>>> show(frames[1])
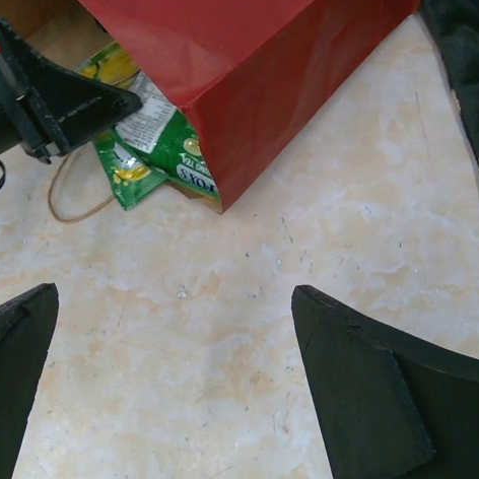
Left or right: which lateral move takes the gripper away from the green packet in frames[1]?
right
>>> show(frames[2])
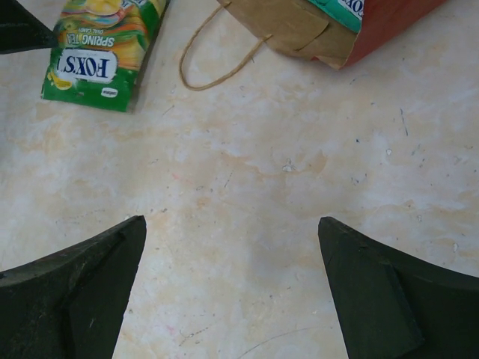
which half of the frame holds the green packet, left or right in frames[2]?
left
